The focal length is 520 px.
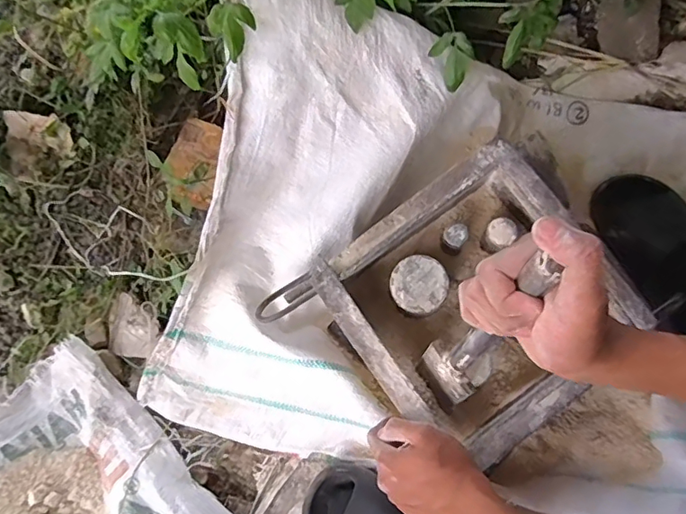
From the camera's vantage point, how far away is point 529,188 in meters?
0.509

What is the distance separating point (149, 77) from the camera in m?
0.647

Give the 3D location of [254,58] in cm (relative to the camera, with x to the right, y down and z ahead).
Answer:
(-9.1, -20.7, 54.7)

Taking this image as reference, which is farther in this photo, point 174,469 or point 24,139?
point 24,139

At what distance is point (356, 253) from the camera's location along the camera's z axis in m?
0.520

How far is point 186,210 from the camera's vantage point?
646 millimetres

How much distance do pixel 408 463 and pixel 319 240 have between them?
0.849 ft

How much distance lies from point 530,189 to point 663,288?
0.214 metres

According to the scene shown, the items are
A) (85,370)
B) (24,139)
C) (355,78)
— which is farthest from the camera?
(24,139)

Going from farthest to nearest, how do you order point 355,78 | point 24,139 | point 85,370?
point 24,139 → point 85,370 → point 355,78

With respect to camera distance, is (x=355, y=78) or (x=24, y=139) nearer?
(x=355, y=78)

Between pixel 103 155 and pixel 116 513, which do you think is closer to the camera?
pixel 116 513

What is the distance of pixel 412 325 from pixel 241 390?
220 mm

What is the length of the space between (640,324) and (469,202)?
213mm

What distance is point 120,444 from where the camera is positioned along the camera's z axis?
62.2cm

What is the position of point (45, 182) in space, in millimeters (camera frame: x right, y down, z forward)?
(-384, -96, 694)

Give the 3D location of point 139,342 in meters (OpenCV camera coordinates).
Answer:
(-0.243, 0.103, 0.637)

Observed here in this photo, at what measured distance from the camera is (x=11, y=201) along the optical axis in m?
0.708

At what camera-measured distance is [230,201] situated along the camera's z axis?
596 mm

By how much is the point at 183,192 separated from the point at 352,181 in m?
0.210

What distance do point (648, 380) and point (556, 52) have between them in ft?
1.752

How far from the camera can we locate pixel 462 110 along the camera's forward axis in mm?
638

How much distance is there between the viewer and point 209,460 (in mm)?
607
